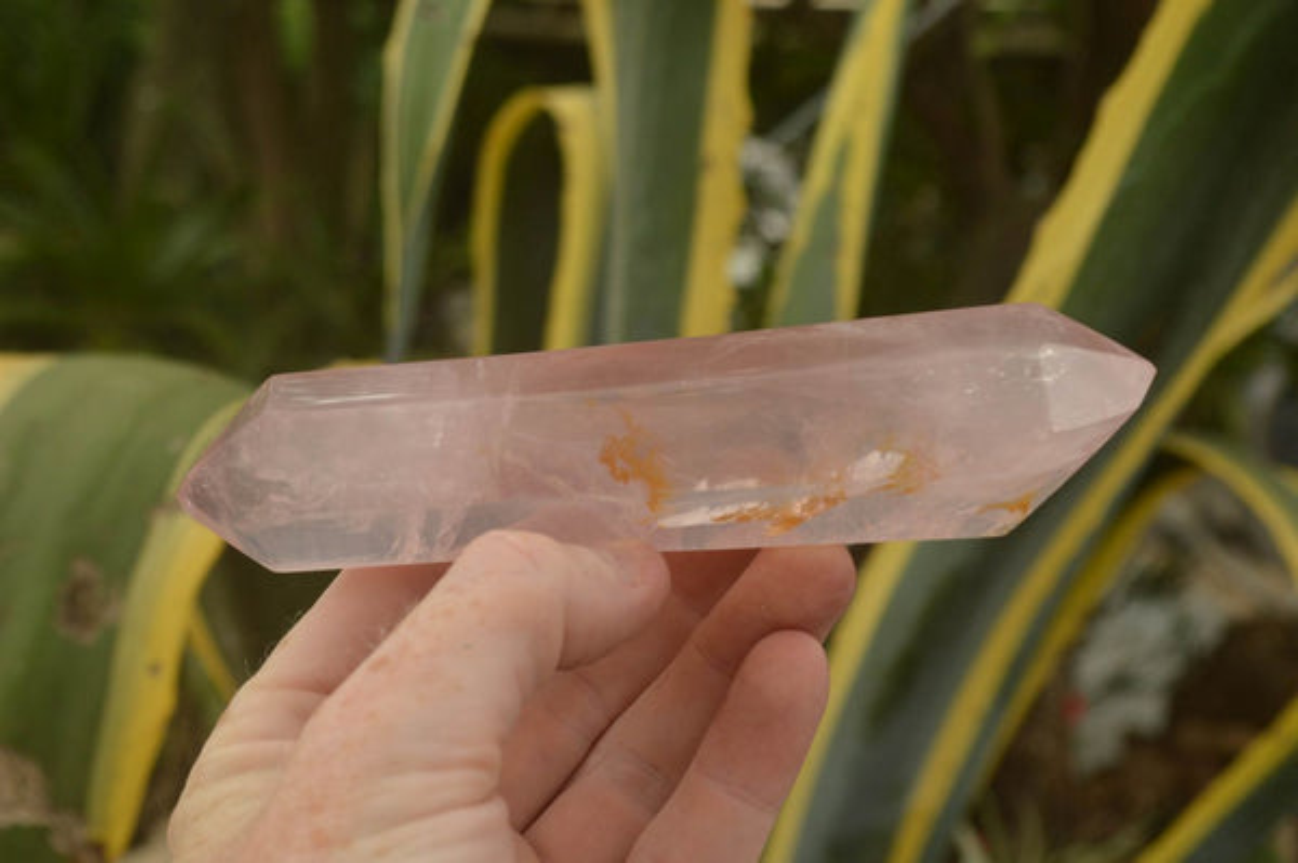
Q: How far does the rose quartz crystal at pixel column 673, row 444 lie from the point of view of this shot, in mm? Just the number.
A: 260
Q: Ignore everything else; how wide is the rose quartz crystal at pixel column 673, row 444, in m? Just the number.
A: 0.032
